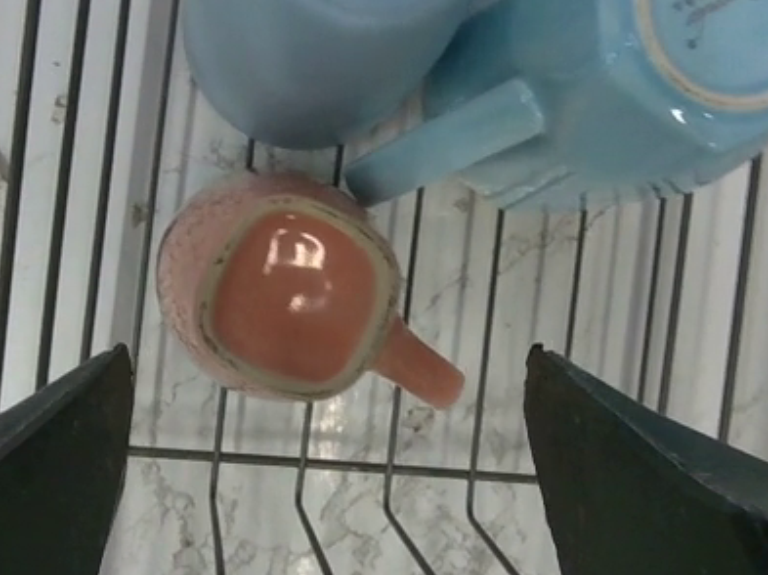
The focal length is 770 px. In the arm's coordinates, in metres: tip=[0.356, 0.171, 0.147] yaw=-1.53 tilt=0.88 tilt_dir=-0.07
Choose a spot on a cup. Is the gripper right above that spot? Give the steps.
Cup: at (276, 272)
Where the gripper would land: (314, 358)
Gap right in the image ≈ -0.008 m
Gap up in the image ≈ 0.019 m
Image right, in the arm's axes = (cos(yaw), sin(yaw)) = (cos(-1.53), sin(-1.53)) = (0.041, -0.999)
Image up, in the arm's axes = (-sin(yaw), cos(yaw)) = (0.999, 0.041)
Move = gap right × image right + gap up × image up = -0.008 × (0.041, -0.999) + 0.019 × (0.999, 0.041) = (0.019, 0.009) m
New position = tip + move = (0.356, 0.171) + (0.019, 0.009) = (0.375, 0.180) m
Distance to move = √(0.019² + 0.009²) = 0.021 m
Lined up (within 0.02 m)? 0.021 ≥ 0.02, so no
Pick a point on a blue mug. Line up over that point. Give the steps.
Blue mug: at (649, 38)
Where the gripper would land: (314, 358)
Gap right in the image ≈ 0.067 m
Gap up in the image ≈ 0.067 m
Image right, in the arm's axes = (cos(yaw), sin(yaw)) = (cos(-1.53), sin(-1.53)) = (0.041, -0.999)
Image up, in the arm's axes = (-sin(yaw), cos(yaw)) = (0.999, 0.041)
Move = gap right × image right + gap up × image up = 0.067 × (0.041, -0.999) + 0.067 × (0.999, 0.041) = (0.070, -0.064) m
New position = tip + move = (0.356, 0.171) + (0.070, -0.064) = (0.426, 0.107) m
Distance to move = √(0.070² + (-0.064)²) = 0.095 m
Lined up before the move (within 0.02 m)? 0.095 ≥ 0.02, so no
